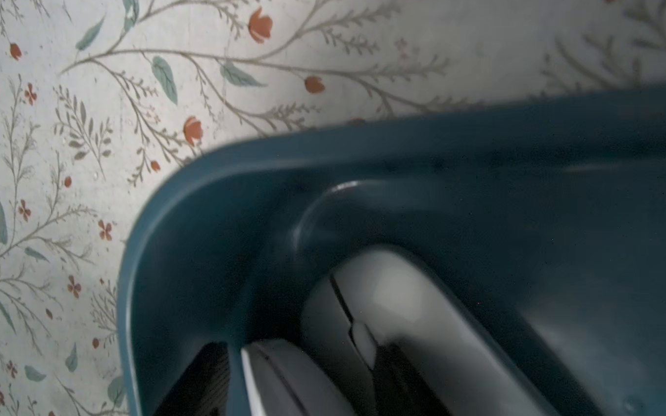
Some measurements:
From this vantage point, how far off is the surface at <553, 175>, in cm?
9.5
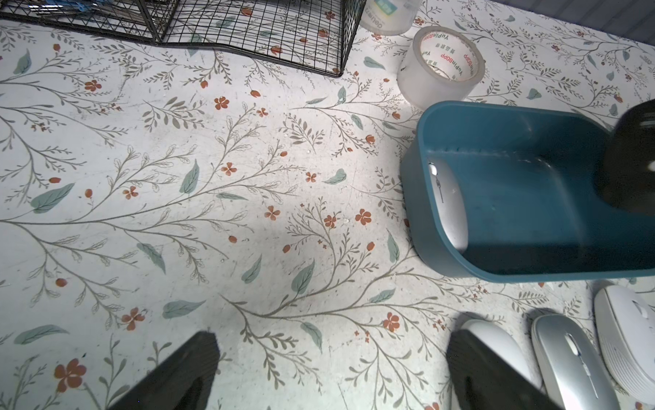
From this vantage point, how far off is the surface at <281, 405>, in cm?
19.0
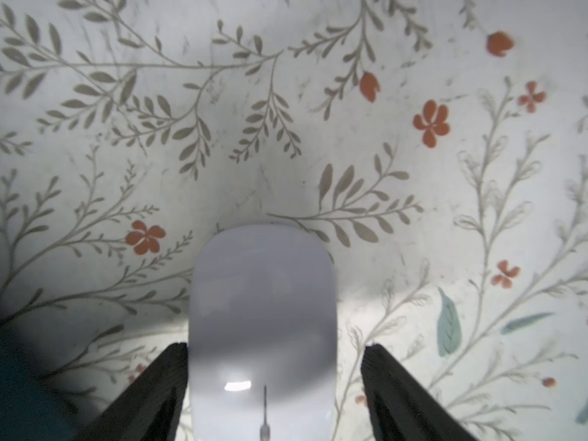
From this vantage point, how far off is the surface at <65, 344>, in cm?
10.1
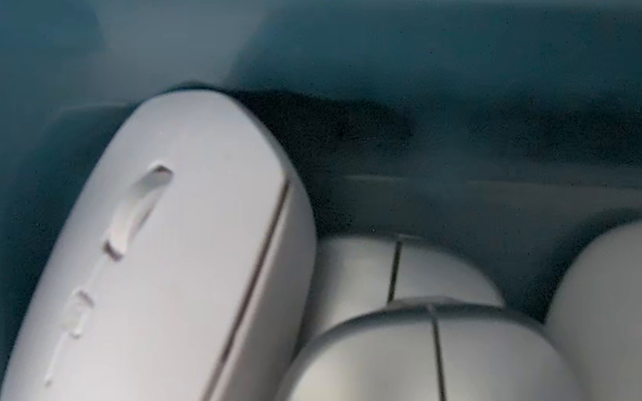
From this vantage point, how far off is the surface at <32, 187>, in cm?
12.1
